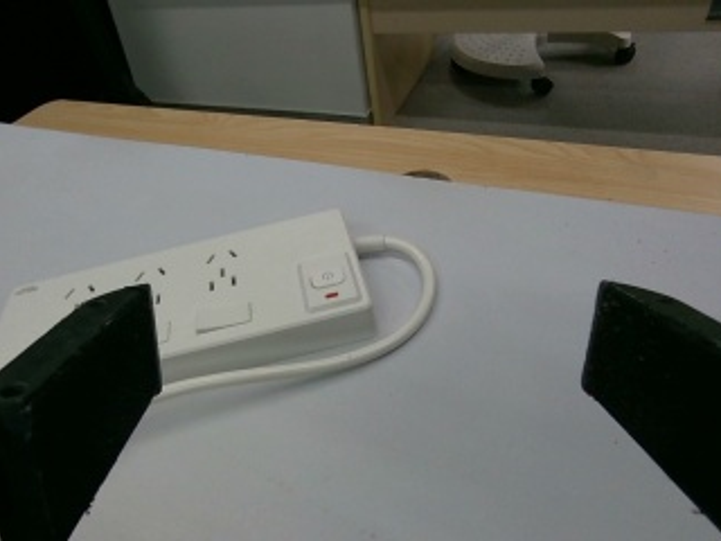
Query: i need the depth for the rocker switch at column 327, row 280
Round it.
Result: Roughly 26 centimeters from the viewpoint.
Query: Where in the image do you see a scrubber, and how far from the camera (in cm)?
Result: I can't see the scrubber here.
